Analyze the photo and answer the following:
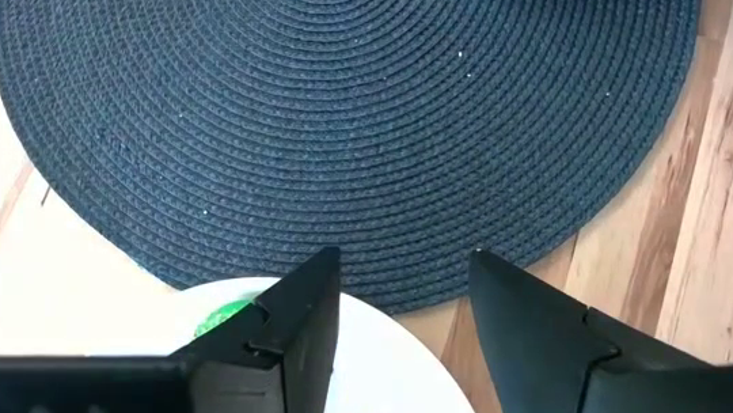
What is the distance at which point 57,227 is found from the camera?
0.218 meters

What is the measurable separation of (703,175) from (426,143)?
0.443 feet

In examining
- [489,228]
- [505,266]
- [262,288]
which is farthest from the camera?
[489,228]

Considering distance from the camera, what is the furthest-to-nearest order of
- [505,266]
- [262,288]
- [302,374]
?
[262,288]
[505,266]
[302,374]

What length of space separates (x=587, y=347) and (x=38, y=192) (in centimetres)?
25.4

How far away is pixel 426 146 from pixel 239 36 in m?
0.114

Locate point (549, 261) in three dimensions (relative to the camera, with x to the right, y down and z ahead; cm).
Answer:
(8.6, 2.6, 20.6)

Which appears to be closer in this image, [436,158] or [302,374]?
[302,374]

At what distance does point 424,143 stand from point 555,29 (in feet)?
0.301

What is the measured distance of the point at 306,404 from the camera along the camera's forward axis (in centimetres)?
7.1

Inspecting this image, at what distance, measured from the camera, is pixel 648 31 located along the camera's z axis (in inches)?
8.62

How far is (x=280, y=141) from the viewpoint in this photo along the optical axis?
0.720ft

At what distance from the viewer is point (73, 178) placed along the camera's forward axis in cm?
22.0

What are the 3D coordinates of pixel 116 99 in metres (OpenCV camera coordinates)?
(-0.130, -0.055, 0.227)

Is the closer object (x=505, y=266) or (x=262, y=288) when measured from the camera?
(x=505, y=266)

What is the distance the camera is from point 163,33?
0.231 meters

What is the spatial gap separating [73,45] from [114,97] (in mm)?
40

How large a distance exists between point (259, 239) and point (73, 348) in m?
0.101

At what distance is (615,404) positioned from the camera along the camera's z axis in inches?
2.19

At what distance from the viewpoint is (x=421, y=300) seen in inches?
8.03

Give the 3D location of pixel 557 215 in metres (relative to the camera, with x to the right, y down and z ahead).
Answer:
(0.091, 0.004, 0.208)

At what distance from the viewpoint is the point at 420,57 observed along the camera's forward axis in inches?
8.80

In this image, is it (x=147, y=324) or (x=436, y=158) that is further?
(x=436, y=158)
